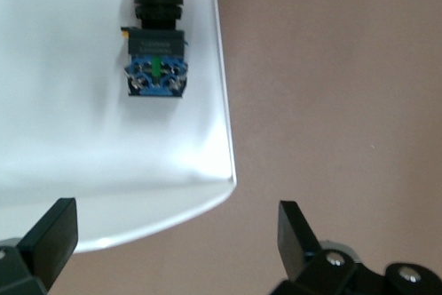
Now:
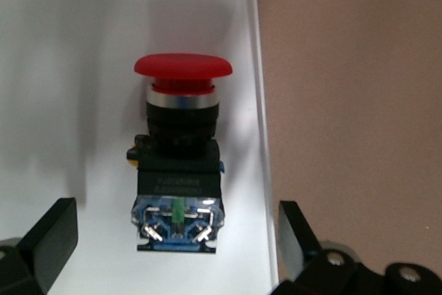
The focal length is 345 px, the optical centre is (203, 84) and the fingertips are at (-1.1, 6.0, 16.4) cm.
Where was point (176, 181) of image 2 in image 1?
[154, 44]
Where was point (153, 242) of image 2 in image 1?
[140, 90]
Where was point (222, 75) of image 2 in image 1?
out of view
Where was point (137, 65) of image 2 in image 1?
out of view
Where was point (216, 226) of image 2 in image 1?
[182, 79]
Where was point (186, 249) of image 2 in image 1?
[163, 94]
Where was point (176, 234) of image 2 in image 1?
[155, 85]
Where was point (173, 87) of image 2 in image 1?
out of view
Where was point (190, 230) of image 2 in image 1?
[164, 81]
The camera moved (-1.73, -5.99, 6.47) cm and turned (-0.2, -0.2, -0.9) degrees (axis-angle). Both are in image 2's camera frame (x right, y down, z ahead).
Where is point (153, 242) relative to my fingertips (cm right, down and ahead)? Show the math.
In image 1: (140, 90)
Lens distortion: small
Corrected for the turn = (140, 90) rotated by (0.2, 0.2, 0.9) degrees = (141, 88)
Shift in y = 88 − 242 = -154 px
Pixels from centre = 88 − 84 = 4 px
Depth = (focal length × move down − pixels from centre × move ahead) ÷ shift = (345 × (-5.99) − 4 × 6.47) ÷ (-154) = (-2066.55 − 25.88) ÷ (-154) = -2092.43 ÷ (-154) = 13.6 cm
Right of the camera = (x − centre x) × depth ÷ focal length = (153 − 203) × 13.6 ÷ 345 = -2.0 cm
Down from the camera = (y − centre y) × depth ÷ focal length = (242 − 84) × 13.6 ÷ 345 = 6.2 cm
Offset = (right, down, depth) − fingertips = (-2.0, 6.2, 13.6) − (-1.1, 6.0, 16.4) = (-0.9, 0.2, -2.8) cm
If I closed now, would that point be between the fingertips? maybe
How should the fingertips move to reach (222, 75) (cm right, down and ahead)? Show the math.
In image 1: out of view, so can't triangulate
Depth ≈ 16.1 cm
Right of the camera = (x − centre x) × depth ÷ focal length = (222 − 203) × 16.1 ÷ 345 = 0.9 cm
Down from the camera = (y − centre y) × depth ÷ focal length = (75 − 84) × 16.1 ÷ 345 = -0.4 cm
Offset = (right, down, depth) − fingertips = (0.9, -0.4, 16.1) − (-1.1, 6.0, 16.4) = (2.0, -6.4, -0.3) cm
If I closed now, would that point be between the fingertips? no
